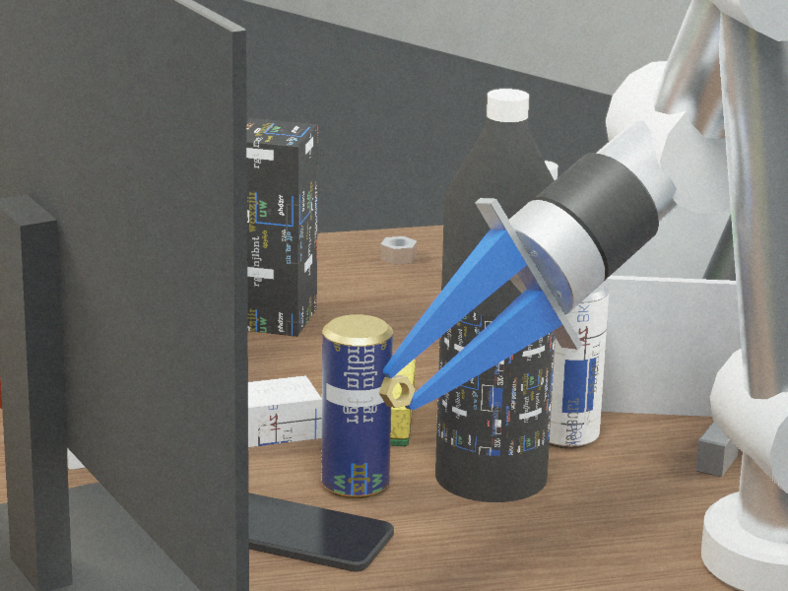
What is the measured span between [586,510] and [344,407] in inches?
7.94

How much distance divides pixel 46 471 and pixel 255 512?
0.202 meters

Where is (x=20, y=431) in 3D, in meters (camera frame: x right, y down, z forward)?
(-0.252, 0.092, 1.399)

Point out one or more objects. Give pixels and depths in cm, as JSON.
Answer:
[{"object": "box", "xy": [282, 225], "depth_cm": 183.1}, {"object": "block", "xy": [715, 452], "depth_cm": 162.6}]

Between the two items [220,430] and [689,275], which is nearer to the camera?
[220,430]

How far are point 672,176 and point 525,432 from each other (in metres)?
0.258

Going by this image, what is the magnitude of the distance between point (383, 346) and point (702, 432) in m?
0.318

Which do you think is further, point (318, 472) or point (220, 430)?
point (318, 472)

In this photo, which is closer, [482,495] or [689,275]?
[482,495]

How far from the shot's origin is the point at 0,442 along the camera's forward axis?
65.36 inches

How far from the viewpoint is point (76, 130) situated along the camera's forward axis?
1.280 metres

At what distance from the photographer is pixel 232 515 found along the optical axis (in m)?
1.167

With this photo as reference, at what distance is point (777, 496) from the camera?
4.761ft

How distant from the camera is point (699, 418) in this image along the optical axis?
1.731 m

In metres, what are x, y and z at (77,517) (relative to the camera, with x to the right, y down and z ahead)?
(-0.234, 0.164, 1.527)

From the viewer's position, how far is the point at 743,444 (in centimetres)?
145.3

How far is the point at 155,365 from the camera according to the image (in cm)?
123.2

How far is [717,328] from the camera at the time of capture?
1704 millimetres
